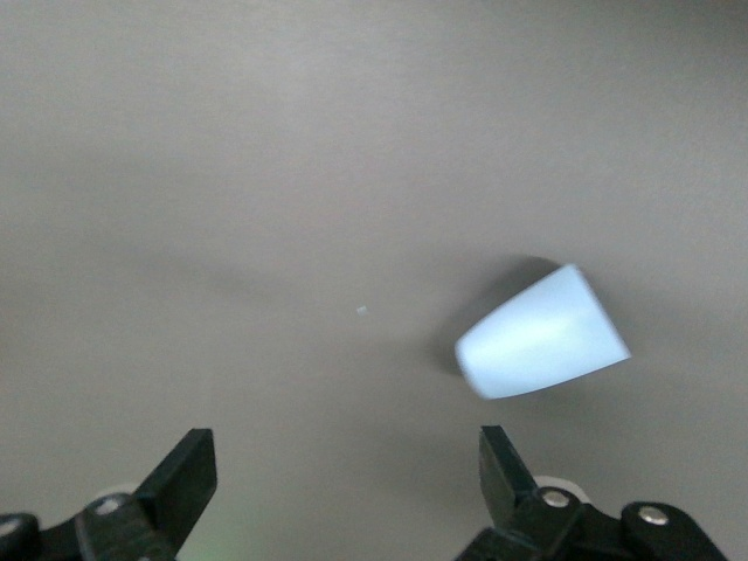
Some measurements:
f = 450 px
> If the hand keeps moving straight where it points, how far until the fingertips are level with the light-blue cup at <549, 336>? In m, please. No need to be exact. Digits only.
0.15
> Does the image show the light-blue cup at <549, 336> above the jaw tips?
yes
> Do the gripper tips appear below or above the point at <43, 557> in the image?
above
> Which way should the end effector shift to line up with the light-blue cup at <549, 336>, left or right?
right
